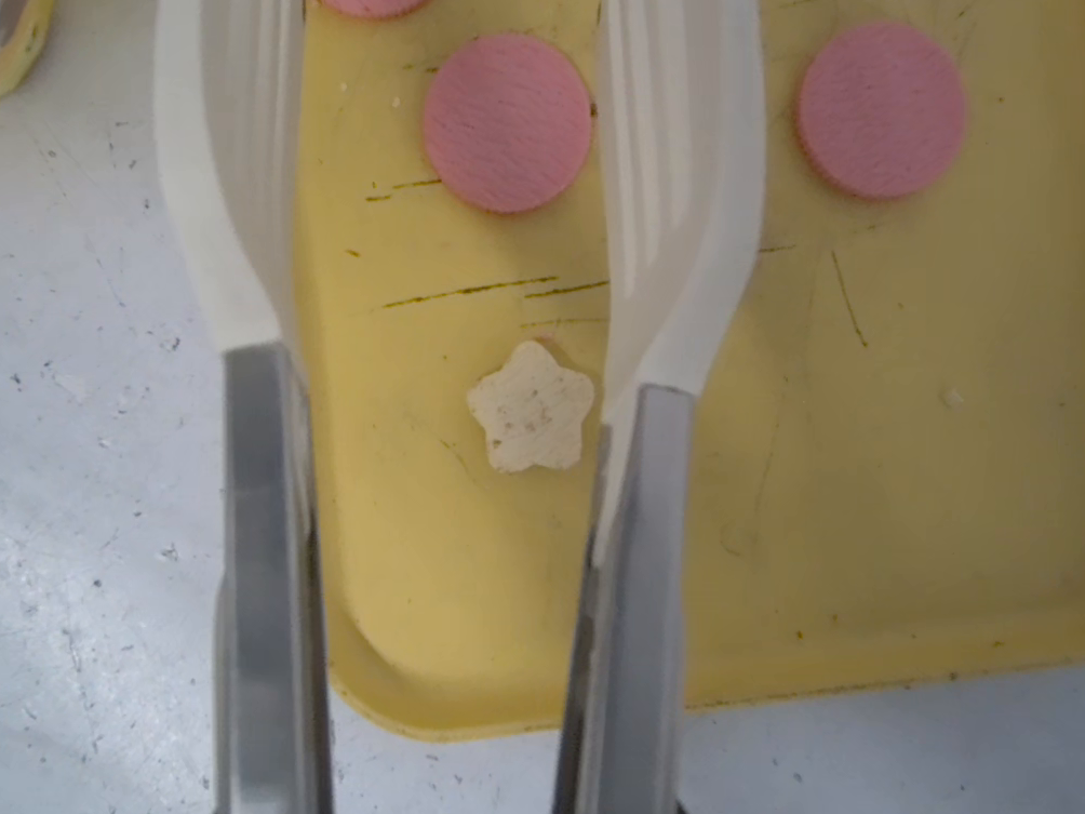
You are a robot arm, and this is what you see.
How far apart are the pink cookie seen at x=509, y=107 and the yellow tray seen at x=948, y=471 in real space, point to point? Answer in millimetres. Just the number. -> 141
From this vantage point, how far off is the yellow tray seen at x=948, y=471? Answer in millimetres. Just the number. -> 184
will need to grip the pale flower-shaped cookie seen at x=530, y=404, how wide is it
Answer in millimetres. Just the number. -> 29
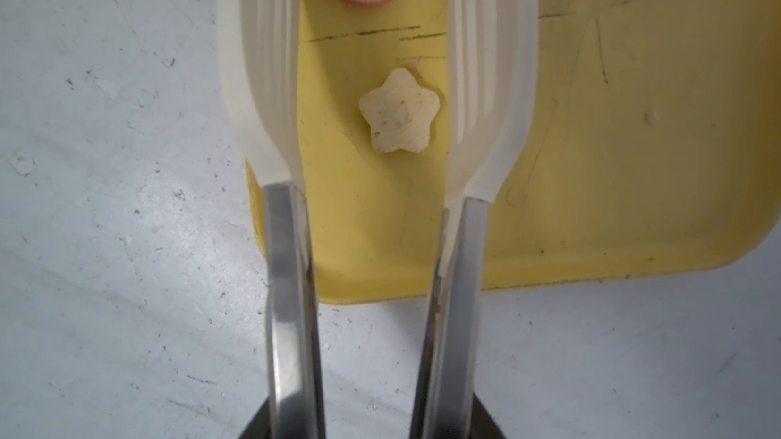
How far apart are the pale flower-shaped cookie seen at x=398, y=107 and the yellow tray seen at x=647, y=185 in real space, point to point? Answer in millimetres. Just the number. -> 114
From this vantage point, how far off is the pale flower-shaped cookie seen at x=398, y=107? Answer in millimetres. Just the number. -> 124
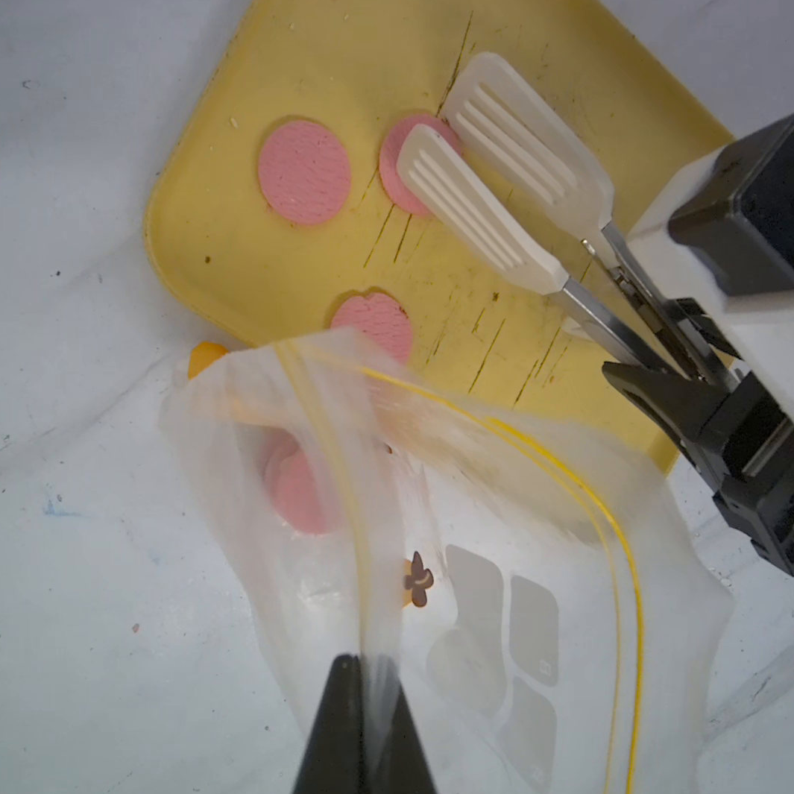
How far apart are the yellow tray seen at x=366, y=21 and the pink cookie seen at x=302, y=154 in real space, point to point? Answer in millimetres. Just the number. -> 64
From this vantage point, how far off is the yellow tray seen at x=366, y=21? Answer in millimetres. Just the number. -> 230
